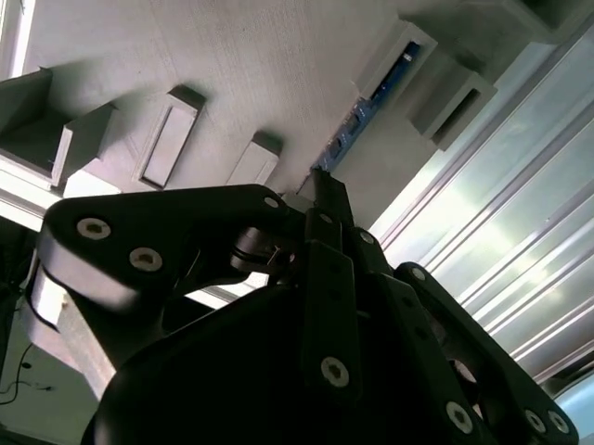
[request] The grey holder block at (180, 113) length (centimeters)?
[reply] 5.9
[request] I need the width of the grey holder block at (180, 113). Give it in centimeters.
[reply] 1.6
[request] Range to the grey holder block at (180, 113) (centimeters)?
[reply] 18.5
